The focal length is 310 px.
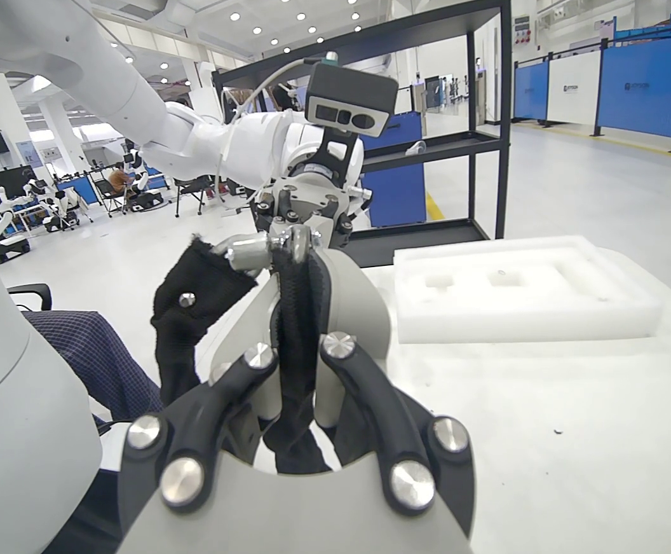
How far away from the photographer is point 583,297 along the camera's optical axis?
0.389m

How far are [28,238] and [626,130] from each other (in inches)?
294.15

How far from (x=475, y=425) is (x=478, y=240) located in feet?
2.862

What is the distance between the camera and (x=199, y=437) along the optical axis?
6.4 cm

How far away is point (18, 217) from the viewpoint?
137.21 inches

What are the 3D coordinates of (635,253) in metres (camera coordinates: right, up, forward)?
(1.507, 0.116, 1.546)

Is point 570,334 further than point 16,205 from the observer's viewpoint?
No

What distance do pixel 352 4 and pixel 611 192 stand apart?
5.381 meters

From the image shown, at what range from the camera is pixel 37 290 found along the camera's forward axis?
32.12 inches

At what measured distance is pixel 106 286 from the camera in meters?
2.302

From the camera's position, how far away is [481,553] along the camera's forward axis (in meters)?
0.219

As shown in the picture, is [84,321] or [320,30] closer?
[84,321]

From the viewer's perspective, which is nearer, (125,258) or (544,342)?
(544,342)

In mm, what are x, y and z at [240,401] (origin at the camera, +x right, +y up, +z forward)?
(-25, -32, 76)

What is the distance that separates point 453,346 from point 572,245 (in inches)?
10.99

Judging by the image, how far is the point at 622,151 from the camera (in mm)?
3120

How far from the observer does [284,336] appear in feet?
0.360

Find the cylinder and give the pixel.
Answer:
[250,251]

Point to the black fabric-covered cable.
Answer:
(295,332)
